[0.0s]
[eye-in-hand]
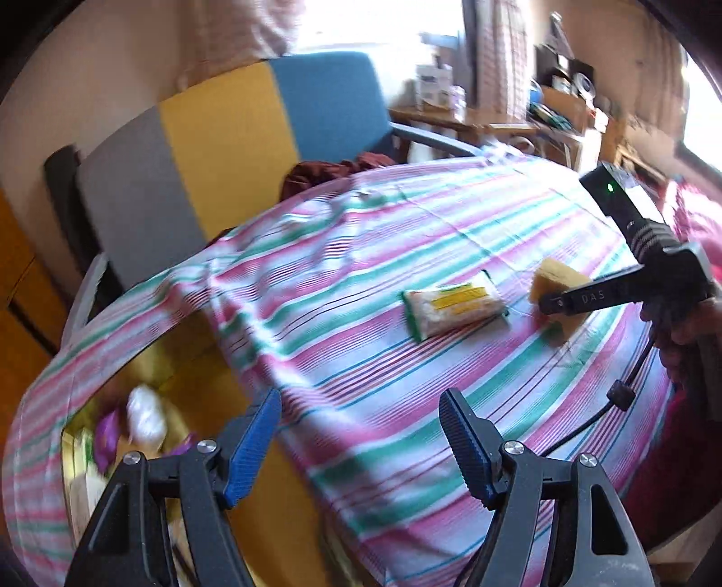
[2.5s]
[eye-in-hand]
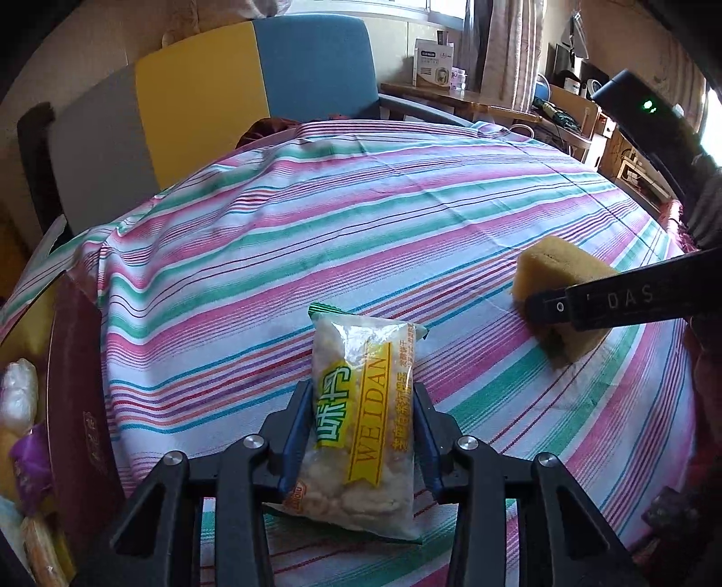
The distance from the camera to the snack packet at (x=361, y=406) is 3.9 inches.
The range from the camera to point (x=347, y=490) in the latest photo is 3.3 inches.
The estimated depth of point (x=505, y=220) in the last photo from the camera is 9.4 inches.
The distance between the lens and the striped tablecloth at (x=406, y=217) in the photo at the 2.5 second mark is 9.1 inches.
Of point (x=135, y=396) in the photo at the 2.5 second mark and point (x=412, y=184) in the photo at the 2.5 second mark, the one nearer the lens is point (x=135, y=396) in the photo at the 2.5 second mark.
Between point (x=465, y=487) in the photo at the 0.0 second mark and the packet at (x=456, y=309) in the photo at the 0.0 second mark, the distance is 6.1 inches.
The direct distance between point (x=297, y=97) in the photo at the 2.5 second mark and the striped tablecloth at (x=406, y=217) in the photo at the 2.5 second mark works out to 28.9 inches.
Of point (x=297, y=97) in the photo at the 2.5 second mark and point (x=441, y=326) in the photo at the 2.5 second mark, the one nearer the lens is point (x=441, y=326) in the photo at the 2.5 second mark.
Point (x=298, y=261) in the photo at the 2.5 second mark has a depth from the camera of 7.6 inches.
